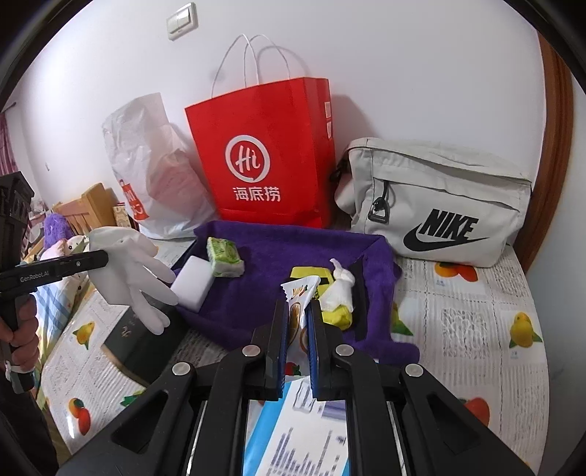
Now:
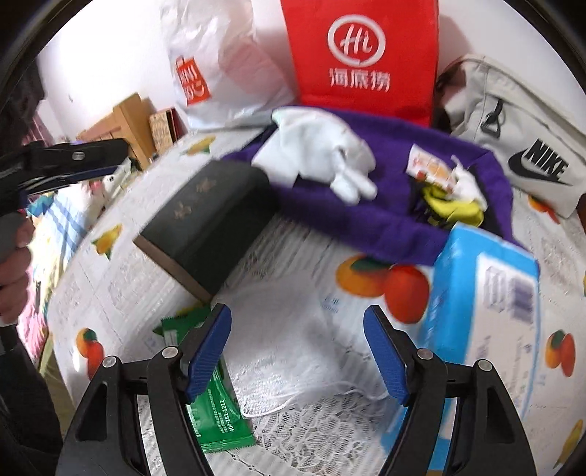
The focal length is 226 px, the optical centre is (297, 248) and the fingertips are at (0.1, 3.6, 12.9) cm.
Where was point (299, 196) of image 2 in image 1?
[196, 321]
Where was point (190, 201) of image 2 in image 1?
[130, 325]
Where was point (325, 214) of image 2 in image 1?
[213, 334]
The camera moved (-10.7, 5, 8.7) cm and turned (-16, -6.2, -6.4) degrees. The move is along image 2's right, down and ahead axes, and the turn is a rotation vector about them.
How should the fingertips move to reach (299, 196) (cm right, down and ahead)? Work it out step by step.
Match in image 1: (196, 321)
Lens distortion: too large to triangulate
Depth ~ 19.9 cm
Right of the camera = (x - centre x) * depth / focal length = (299 - 297) * 19.9 / 226 = 0.2 cm
Down from the camera = (y - centre y) * depth / focal length = (196 - 248) * 19.9 / 226 = -4.6 cm
From the fingertips = (right, down, depth) - fingertips = (0.2, -4.6, 19.9) - (0.1, 3.6, 12.9) = (0.1, -8.2, 7.0) cm
Between the fingers? no
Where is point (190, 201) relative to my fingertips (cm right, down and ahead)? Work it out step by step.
Match in image 1: (130, 325)
Lens distortion: too large to triangulate
Depth ~ 17.6 cm
Right of the camera ~ -9.2 cm
Down from the camera ~ -4.1 cm
From the fingertips = (right, down, depth) - fingertips = (-9.2, -4.1, 17.6) - (0.1, 3.6, 12.9) = (-9.3, -7.7, 4.7) cm
Between the fingers? no
